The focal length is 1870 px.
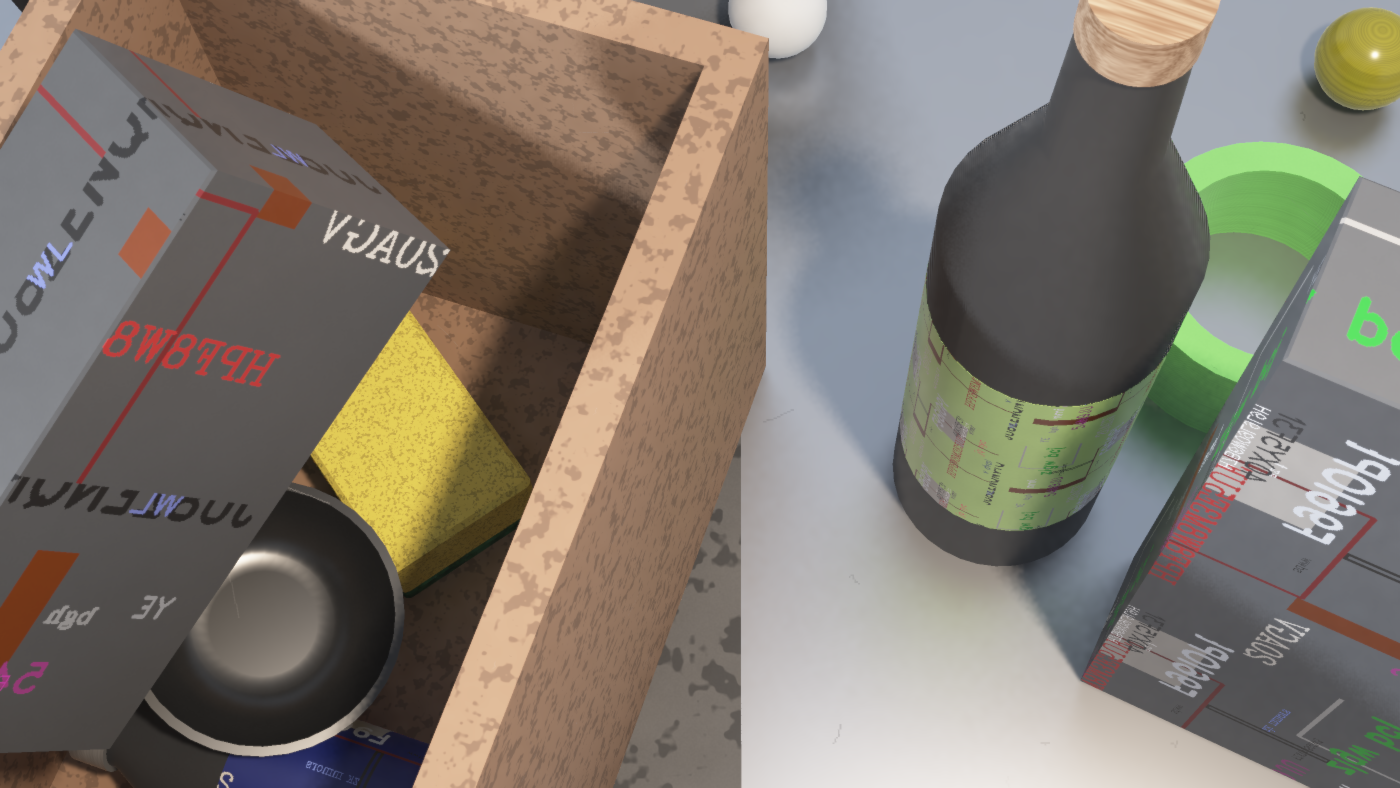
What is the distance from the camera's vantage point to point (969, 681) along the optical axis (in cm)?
66.1

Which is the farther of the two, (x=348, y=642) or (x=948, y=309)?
(x=348, y=642)

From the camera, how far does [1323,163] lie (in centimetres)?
68.5

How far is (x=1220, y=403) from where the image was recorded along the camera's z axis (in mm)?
670

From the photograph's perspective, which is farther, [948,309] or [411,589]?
[411,589]

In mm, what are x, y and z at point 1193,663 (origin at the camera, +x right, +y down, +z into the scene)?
(156, 85, 591)

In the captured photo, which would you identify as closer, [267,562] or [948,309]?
[948,309]

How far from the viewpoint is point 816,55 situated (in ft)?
2.512

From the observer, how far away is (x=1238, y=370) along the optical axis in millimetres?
653

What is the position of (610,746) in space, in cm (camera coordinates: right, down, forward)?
(-3.0, 11.6, 61.5)

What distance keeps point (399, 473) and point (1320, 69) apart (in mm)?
389

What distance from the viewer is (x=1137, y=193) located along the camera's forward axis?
0.471 meters

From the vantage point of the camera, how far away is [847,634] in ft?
2.196

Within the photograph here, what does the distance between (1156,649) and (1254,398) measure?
180 mm

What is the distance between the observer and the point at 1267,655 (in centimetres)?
55.6

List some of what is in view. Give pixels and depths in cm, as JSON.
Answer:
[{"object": "bowl", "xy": [289, 635], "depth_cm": 61.8}, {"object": "bottle", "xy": [1055, 292], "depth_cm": 49.3}]

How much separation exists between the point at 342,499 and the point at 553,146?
161 millimetres

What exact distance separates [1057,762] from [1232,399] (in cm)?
18.5
